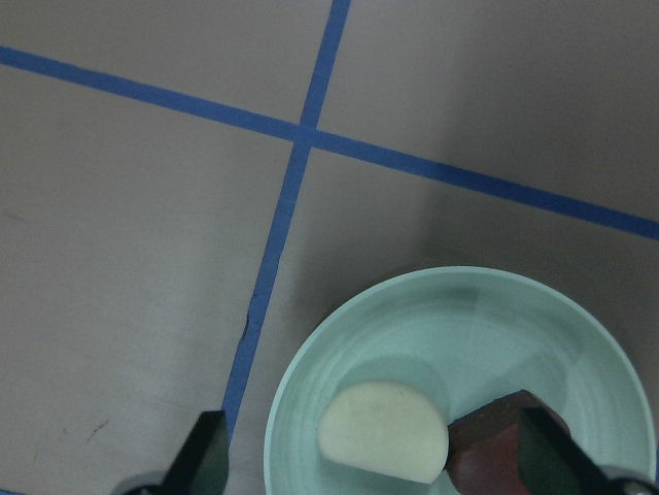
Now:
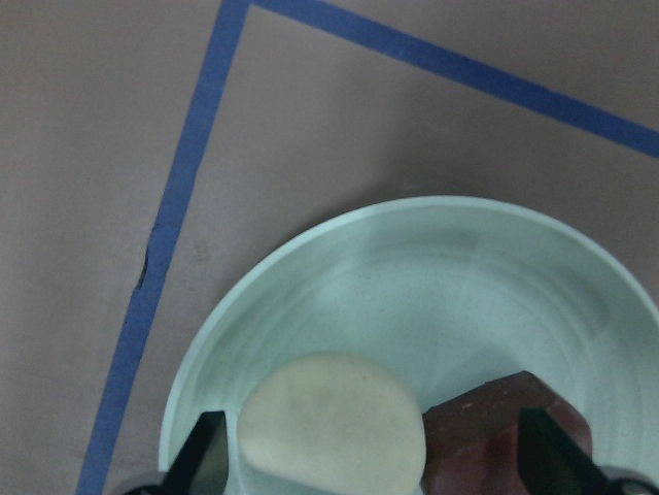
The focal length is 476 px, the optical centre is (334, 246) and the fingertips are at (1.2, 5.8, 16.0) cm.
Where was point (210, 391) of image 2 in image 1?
[295, 411]
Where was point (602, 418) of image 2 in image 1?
[590, 425]
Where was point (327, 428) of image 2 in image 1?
[379, 429]
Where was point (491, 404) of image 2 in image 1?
[497, 413]
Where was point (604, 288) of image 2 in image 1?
[575, 325]
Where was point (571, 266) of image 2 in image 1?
[549, 310]
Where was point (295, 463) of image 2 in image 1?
[358, 455]
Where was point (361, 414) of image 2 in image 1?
[400, 418]
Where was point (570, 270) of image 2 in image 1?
[548, 313]
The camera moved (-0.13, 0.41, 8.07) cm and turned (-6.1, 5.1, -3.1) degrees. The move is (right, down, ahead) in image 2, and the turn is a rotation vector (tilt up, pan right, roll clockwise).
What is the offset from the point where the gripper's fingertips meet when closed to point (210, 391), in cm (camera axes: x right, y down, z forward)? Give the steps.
Same point in image 1: (295, 411)
Lens distortion: small
With the camera's turn undone = (295, 411) rotated by (6.1, -5.1, 3.1) degrees = (246, 354)
Shift in y = 354 − 391 = -37 px
Pixels from centre = 354 − 246 = 108 px
Depth = (focal length × move down − pixels from centre × move ahead) ÷ shift = (476 × 0.41 − 108 × 8.07) ÷ (-37) = (195.16 − 871.56) ÷ (-37) = -676.4 ÷ (-37) = 18.3 cm
Right of the camera = (x − centre x) × depth ÷ focal length = (210 − 334) × 18.3 ÷ 476 = -4.8 cm
Down from the camera = (y − centre y) × depth ÷ focal length = (391 − 246) × 18.3 ÷ 476 = 5.6 cm
Offset = (right, down, depth) − fingertips = (-4.8, 5.6, 18.3) − (1.2, 5.8, 16.0) = (-6.0, -0.2, 2.3) cm
Is that point where the fingertips would close? no
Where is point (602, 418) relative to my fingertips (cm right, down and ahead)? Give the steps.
Same point in image 1: (590, 425)
Lens distortion: small
With the camera's turn undone = (590, 425) rotated by (6.1, -5.1, 3.1) degrees = (522, 375)
Shift in x = 522 − 602 = -80 px
Pixels from centre = 522 − 334 = 188 px
Depth = (focal length × move right − pixels from centre × move ahead) ÷ shift = (476 × (-0.13) − 188 × 8.07) ÷ (-80) = (-61.88 − 1517.16) ÷ (-80) = -1579.04 ÷ (-80) = 19.7 cm
Right of the camera = (x − centre x) × depth ÷ focal length = (602 − 334) × 19.7 ÷ 476 = 11.1 cm
Down from the camera = (y − centre y) × depth ÷ focal length = (418 − 246) × 19.7 ÷ 476 = 7.1 cm
Offset = (right, down, depth) − fingertips = (11.1, 7.1, 19.7) − (1.2, 5.8, 16.0) = (9.9, 1.3, 3.7) cm
Is that point where the fingertips would close? no
